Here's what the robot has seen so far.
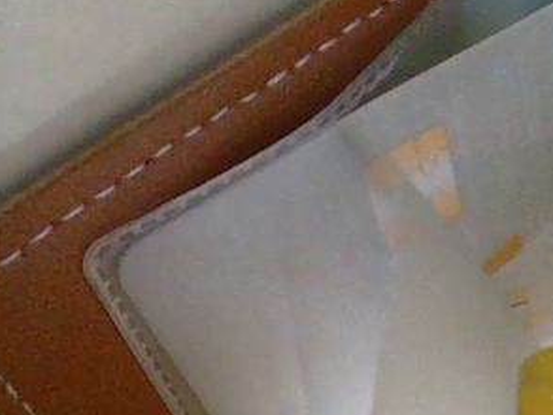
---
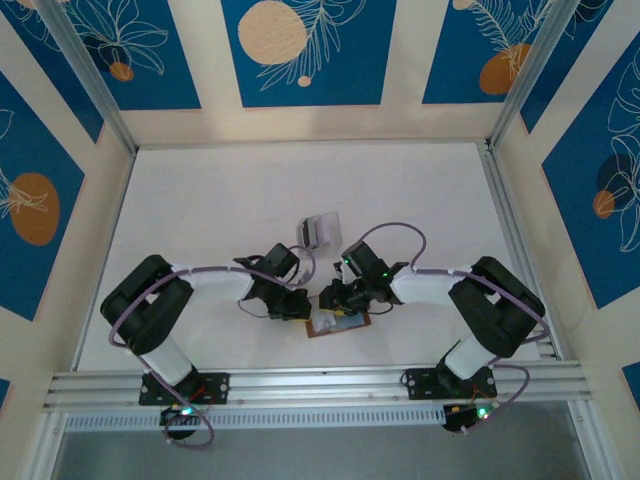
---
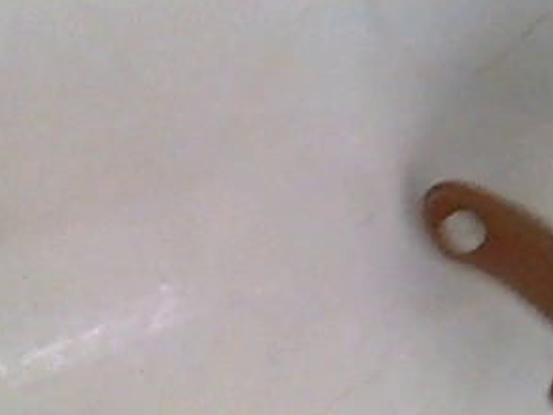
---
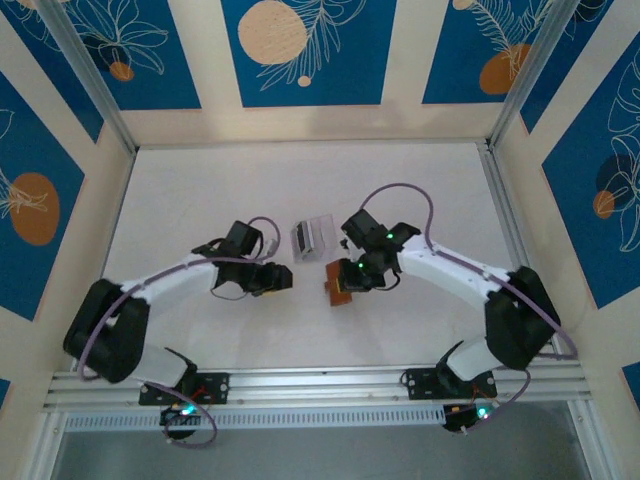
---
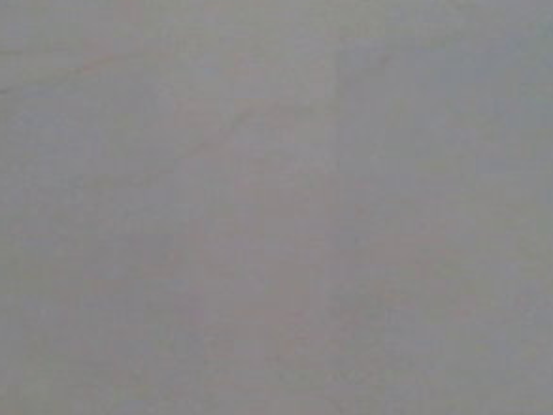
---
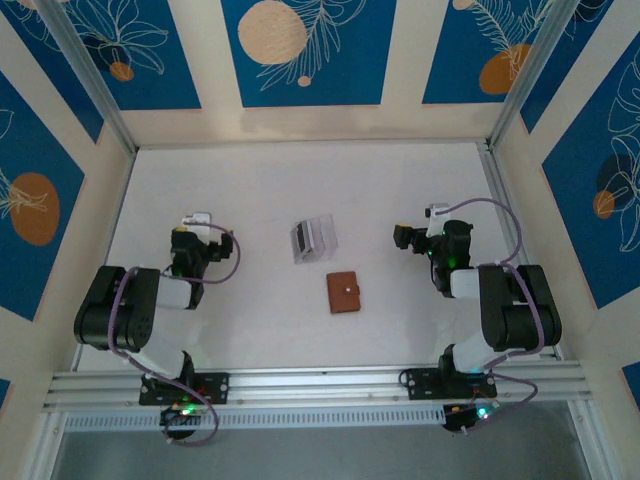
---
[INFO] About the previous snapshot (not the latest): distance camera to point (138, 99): 27.4 centimetres.
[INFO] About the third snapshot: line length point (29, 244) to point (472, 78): 12.3 centimetres.
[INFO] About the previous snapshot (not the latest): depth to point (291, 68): 28.2 centimetres.
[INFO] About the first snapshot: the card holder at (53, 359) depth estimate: 6.6 centimetres.
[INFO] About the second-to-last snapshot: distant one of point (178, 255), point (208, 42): Point (208, 42).
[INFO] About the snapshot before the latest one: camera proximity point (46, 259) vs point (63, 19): Point (46, 259).
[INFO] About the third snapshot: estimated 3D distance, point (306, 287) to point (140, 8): 7.3 centimetres.
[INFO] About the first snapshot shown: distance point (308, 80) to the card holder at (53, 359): 3.6 centimetres.
